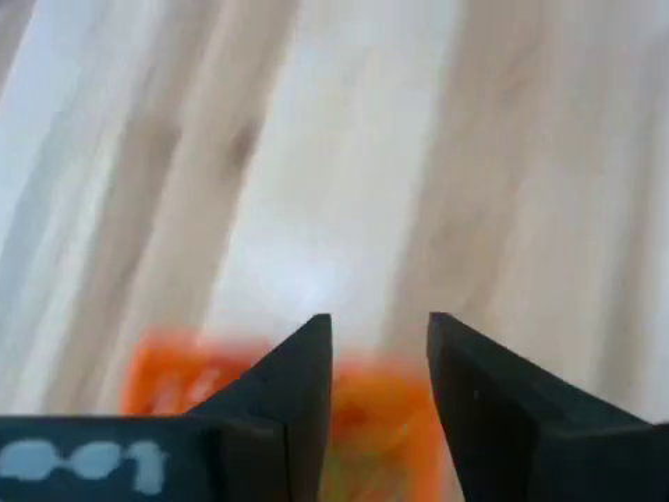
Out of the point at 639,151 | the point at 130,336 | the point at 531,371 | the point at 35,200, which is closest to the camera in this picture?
the point at 531,371

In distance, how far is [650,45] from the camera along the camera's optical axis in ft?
0.672

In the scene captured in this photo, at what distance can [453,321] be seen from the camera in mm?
100

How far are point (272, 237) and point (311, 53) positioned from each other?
101 millimetres

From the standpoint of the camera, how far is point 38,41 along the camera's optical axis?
10.99 inches

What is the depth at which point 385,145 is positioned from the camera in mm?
221

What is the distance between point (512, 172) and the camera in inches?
8.12

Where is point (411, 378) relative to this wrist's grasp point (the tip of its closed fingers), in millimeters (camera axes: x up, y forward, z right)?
(-36, 88, 22)

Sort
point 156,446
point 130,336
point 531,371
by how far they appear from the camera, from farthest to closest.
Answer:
point 130,336, point 531,371, point 156,446

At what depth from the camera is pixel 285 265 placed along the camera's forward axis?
0.219m

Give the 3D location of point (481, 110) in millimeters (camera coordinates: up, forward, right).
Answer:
(67, 215, 70)

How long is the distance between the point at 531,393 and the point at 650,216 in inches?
6.62

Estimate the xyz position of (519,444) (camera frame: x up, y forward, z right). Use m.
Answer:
(-0.028, 0.064, 0.027)

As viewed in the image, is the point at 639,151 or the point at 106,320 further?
the point at 106,320

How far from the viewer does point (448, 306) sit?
20.0cm

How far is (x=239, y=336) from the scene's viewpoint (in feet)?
0.712

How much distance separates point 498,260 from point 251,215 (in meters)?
0.120

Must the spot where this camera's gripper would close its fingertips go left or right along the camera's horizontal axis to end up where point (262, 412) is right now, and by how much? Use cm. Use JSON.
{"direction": "left", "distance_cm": 2.2}

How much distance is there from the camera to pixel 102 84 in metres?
0.263

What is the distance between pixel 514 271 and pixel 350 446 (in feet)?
0.343

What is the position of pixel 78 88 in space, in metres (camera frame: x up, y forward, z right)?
(0.095, 0.266, -0.149)

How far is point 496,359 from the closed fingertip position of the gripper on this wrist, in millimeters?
34

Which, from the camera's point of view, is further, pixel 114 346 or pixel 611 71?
pixel 114 346

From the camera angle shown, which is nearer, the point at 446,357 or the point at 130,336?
the point at 446,357

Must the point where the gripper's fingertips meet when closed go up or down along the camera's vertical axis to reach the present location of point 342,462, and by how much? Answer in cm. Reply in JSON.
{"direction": "down", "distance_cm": 7.0}
